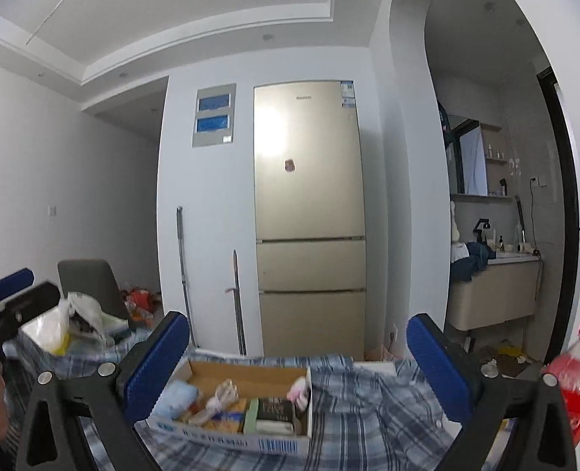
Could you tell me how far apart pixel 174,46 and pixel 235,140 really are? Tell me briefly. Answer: ~39.7 inches
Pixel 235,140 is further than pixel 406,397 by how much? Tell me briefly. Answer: Around 56.9 inches deeper.
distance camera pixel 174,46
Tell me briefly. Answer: Maybe 59.1 inches.
